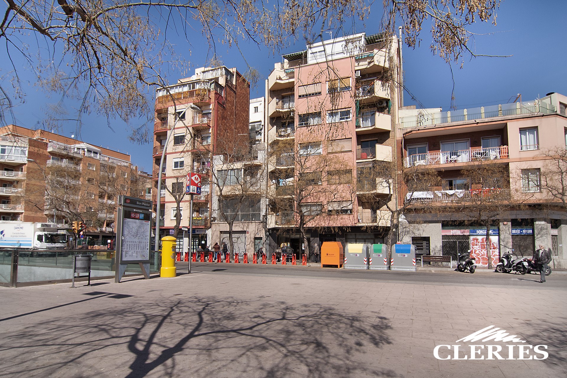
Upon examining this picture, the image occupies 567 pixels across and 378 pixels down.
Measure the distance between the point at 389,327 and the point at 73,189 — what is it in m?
44.5

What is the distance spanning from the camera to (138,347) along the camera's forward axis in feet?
16.5

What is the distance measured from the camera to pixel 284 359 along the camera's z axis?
4688 mm

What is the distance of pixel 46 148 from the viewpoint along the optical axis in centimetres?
5294

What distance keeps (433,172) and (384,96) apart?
845 centimetres

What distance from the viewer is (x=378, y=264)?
78.2 feet

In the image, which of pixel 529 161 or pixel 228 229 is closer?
pixel 529 161

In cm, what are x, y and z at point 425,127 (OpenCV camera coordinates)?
(1250, -542, 3225)

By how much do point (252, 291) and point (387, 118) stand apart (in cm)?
2665

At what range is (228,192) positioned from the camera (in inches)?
1468

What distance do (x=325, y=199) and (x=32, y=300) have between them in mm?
24436

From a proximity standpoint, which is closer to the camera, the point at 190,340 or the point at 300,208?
the point at 190,340

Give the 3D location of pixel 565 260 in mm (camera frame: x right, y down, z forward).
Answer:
(20871, 5330, 27141)

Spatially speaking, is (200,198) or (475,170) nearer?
(475,170)

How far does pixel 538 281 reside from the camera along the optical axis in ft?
55.2

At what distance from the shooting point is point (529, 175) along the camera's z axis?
27.7 metres

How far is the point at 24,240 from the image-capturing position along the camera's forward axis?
34.8 m

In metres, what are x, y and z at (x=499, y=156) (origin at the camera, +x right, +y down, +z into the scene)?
(17.37, -2.64, 29.41)

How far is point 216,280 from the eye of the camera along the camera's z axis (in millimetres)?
13922

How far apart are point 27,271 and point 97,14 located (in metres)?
10.3

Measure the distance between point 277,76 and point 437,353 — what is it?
3593 centimetres

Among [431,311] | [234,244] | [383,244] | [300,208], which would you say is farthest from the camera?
[234,244]

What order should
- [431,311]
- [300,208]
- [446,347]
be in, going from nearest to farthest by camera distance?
[446,347]
[431,311]
[300,208]
